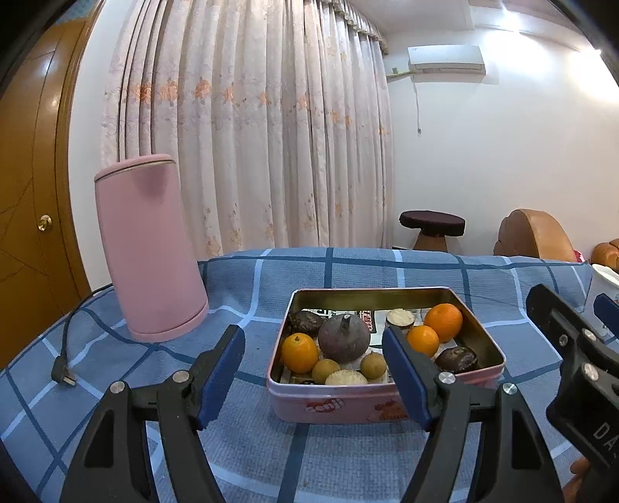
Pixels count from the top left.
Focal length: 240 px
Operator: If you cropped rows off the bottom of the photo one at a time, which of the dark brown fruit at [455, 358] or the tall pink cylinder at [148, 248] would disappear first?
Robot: The dark brown fruit.
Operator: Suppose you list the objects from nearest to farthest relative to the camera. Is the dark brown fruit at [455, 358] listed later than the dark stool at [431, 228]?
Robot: No.
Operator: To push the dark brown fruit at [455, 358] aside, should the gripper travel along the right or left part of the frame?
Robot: Right.
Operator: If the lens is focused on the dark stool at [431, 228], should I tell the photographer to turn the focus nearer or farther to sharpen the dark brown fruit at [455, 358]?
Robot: Nearer.
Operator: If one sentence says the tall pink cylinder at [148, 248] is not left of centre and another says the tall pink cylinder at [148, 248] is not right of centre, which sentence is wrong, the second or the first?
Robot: The first.
